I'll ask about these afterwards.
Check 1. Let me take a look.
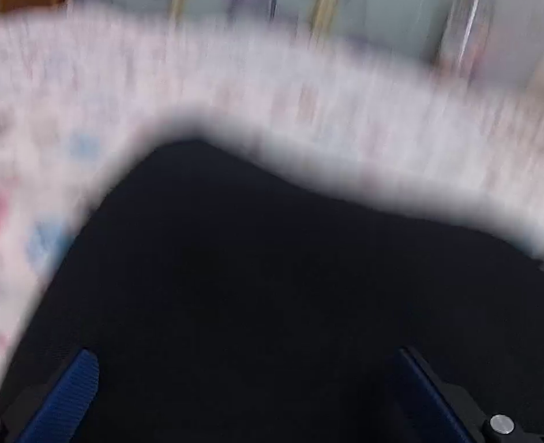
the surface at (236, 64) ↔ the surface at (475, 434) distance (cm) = 78.8
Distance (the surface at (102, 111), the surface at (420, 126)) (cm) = 54.3
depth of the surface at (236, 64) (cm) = 73.2
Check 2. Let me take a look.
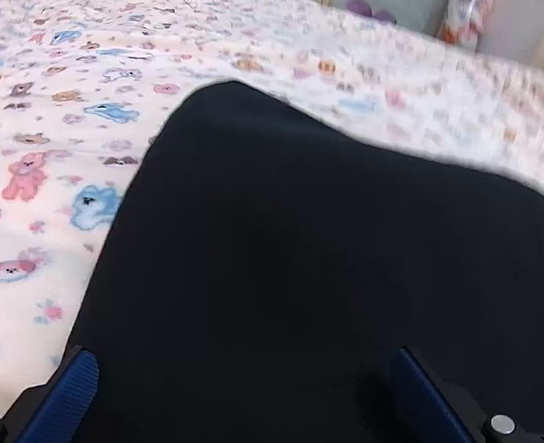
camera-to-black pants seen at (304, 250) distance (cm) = 14.3
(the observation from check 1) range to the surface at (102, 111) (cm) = 34.0
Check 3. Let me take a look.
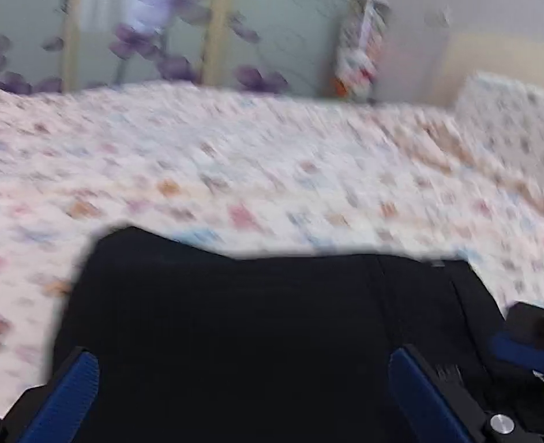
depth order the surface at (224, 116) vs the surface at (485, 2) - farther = surface at (485, 2)
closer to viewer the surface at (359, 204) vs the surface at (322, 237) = surface at (322, 237)
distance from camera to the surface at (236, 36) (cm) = 185.3
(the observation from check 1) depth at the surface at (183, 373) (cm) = 11.8
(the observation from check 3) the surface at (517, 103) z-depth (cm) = 84.5
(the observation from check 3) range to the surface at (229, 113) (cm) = 93.0
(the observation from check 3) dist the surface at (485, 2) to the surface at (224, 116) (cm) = 127.8
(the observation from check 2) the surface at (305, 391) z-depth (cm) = 11.2
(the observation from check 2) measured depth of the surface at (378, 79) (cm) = 44.0
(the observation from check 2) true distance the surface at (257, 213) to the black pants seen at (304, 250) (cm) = 2.6
